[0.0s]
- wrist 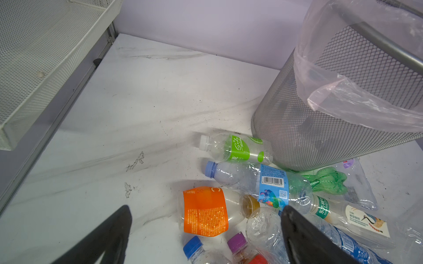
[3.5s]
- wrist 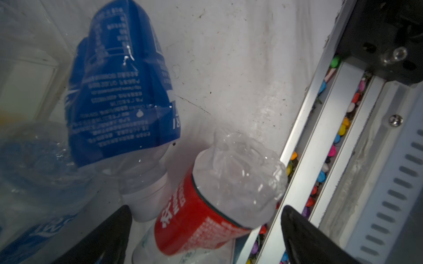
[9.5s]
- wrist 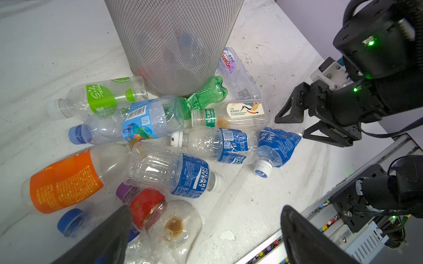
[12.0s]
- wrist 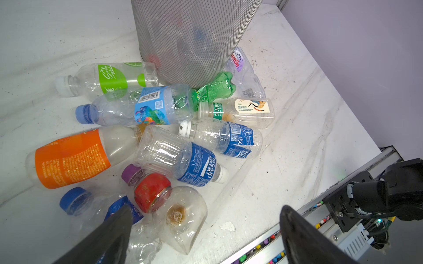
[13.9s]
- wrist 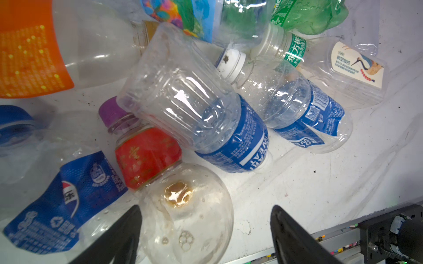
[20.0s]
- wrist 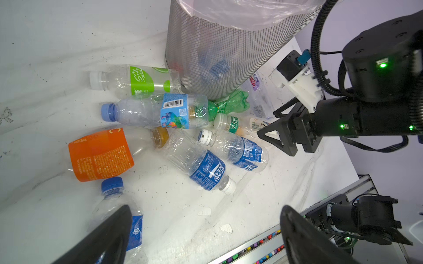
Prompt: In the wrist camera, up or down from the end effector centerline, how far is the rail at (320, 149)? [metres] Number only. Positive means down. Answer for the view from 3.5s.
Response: -0.013

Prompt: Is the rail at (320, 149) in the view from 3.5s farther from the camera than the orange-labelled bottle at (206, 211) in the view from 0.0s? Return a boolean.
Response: false

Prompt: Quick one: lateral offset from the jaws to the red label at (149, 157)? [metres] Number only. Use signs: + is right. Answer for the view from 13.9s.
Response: -0.044

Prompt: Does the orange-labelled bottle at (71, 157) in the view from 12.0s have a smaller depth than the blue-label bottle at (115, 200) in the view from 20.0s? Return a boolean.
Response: true

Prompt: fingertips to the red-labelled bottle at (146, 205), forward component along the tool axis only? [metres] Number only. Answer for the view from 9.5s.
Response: 0.091

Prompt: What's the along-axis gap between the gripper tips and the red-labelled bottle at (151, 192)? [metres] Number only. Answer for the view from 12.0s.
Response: 0.097

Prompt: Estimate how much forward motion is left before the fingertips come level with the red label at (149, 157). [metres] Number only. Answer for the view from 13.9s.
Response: 0.032

